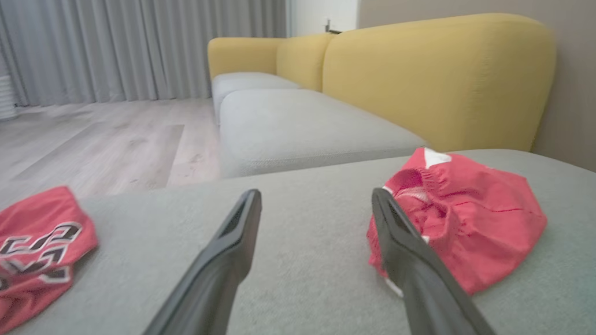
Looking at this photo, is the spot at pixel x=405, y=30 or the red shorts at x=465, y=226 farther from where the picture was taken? spot at pixel x=405, y=30
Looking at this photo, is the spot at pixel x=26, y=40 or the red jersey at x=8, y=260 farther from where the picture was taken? spot at pixel x=26, y=40
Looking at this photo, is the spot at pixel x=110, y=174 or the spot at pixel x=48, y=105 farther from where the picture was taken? spot at pixel x=48, y=105
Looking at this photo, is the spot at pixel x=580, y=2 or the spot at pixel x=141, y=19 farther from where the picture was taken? spot at pixel x=141, y=19
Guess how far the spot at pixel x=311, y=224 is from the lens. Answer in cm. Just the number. 31.3
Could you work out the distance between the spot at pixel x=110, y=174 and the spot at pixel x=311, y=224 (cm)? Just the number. 144.4
